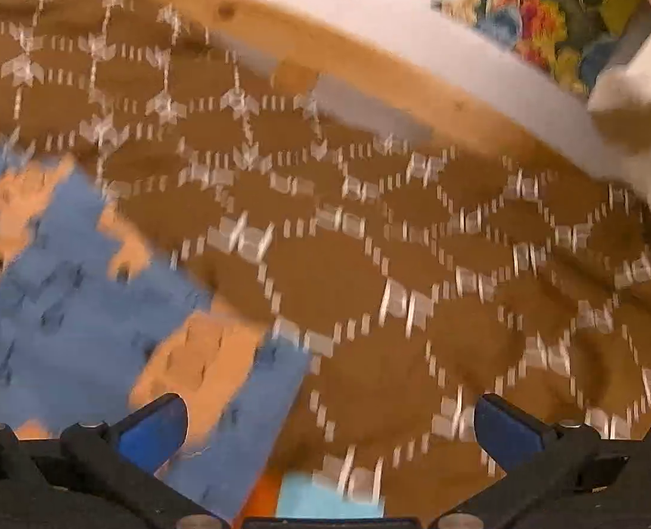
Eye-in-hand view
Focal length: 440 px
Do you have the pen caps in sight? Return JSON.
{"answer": false}

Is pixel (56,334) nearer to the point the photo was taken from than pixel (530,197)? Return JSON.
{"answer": true}

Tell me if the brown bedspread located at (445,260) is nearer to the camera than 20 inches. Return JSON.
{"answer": true}

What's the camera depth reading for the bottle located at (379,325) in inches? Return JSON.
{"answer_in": null}

